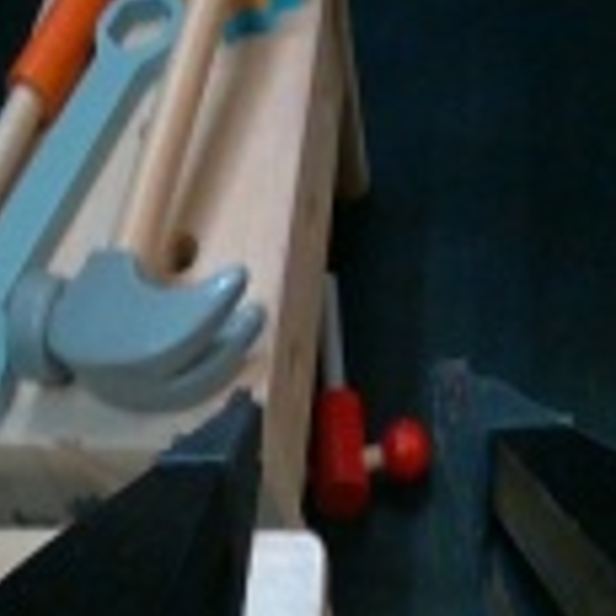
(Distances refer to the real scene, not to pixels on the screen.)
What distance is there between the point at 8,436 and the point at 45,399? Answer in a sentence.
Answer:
They're about 12 mm apart.
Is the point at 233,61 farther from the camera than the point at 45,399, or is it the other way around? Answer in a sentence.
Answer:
The point at 233,61 is further.
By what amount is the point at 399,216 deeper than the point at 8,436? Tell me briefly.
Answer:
Close to 158 mm.
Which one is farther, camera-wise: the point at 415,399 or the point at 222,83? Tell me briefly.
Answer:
Farther: the point at 415,399
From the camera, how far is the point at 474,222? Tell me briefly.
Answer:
Somewhere near 371 mm.
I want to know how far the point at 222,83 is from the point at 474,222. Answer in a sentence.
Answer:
It comes to 143 mm.
